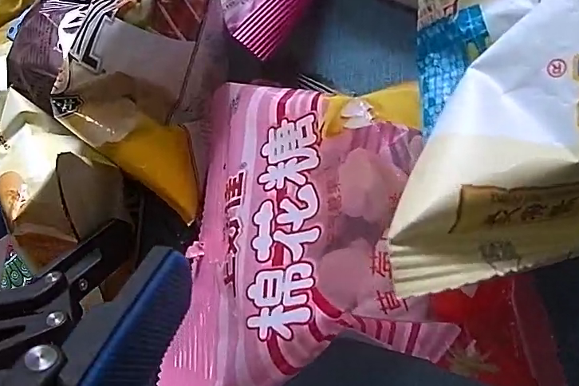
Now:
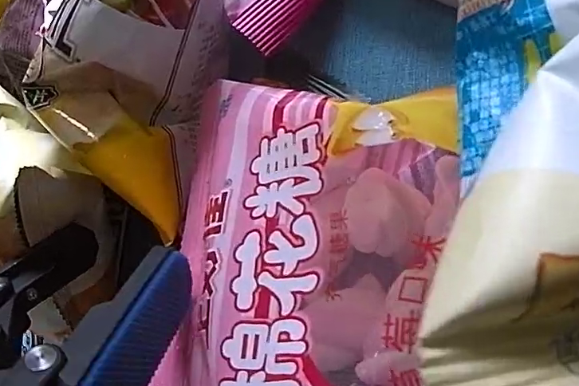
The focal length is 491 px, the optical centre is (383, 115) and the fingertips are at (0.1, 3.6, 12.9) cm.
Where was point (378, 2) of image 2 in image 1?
[356, 9]
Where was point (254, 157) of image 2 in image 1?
[263, 143]
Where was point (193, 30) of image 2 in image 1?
[202, 41]
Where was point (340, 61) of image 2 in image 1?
[327, 61]
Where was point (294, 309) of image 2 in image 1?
[303, 255]
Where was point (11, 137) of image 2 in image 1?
[37, 140]
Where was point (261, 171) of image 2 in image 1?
[270, 154]
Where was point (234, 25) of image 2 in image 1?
[233, 35]
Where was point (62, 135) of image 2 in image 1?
[90, 136]
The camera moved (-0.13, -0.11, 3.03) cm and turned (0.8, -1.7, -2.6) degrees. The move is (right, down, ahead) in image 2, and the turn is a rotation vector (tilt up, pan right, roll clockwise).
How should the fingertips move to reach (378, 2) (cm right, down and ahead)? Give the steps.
In image 1: (356, 9)
Lens distortion: too large to triangulate
Depth by eye: about 19.4 cm
Right of the camera = (x - centre x) * depth / focal length = (378 - 383) * 19.4 / 491 = -0.2 cm
Down from the camera = (y - centre y) * depth / focal length = (2 - 115) * 19.4 / 491 = -4.5 cm
Offset = (right, down, depth) - fingertips = (-0.2, -4.5, 19.4) - (0.1, 3.6, 12.9) = (-0.3, -8.1, 6.5) cm
Between the fingers? no
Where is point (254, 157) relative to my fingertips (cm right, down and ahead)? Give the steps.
In image 1: (263, 143)
Lens distortion: small
With the camera's turn undone = (263, 143) rotated by (-0.8, 1.7, 2.6) degrees = (277, 145)
Disparity in x = 277 - 254 = 23 px
Pixels from centre = 277 - 383 = -106 px
Depth = (focal length * move right - pixels from centre * move ahead) / disparity = (491 * (-0.13) - (-106) * 3.03) / 23 = (-63.83 - (-321.18)) / 23 = 257.35 / 23 = 11.2 cm
Right of the camera = (x - centre x) * depth / focal length = (254 - 383) * 11.2 / 491 = -2.9 cm
Down from the camera = (y - centre y) * depth / focal length = (157 - 115) * 11.2 / 491 = 1.0 cm
Offset = (right, down, depth) - fingertips = (-2.9, 1.0, 11.2) - (0.1, 3.6, 12.9) = (-3.0, -2.6, -1.7) cm
Between the fingers? no
